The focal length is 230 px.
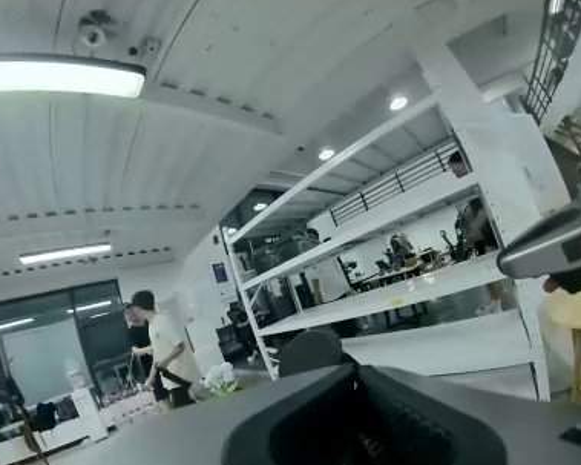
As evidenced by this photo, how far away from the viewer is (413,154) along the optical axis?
147.3cm

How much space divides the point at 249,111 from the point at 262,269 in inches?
58.19

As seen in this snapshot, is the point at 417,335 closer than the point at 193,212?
Yes

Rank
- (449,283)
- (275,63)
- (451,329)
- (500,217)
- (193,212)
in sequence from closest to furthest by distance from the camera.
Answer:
(500,217)
(449,283)
(451,329)
(275,63)
(193,212)

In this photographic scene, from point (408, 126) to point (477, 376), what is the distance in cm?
173.6

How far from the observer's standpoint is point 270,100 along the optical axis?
207.8 centimetres

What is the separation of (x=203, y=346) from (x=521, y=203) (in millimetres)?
5159

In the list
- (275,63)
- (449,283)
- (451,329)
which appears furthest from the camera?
(275,63)

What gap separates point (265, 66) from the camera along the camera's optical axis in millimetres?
1705

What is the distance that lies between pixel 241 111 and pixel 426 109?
1647 millimetres

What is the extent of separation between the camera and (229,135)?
2.40m

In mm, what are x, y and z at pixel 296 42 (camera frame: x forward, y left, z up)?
(1532, 27, 1448)

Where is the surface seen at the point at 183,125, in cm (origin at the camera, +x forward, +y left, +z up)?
(205.5, 101.3, 98.0)

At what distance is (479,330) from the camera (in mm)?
1047

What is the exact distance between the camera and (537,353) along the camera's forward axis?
1.794 ft

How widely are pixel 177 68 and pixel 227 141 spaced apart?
102.6cm

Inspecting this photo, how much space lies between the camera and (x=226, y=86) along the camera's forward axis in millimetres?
1798

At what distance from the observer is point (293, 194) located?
1.58m

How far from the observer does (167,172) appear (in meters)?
2.64

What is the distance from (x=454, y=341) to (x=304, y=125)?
2.29 m

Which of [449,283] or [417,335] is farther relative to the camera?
[417,335]

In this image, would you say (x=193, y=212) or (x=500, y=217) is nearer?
(x=500, y=217)

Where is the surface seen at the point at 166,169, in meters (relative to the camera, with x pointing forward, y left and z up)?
(2.570, 1.418, 0.711)
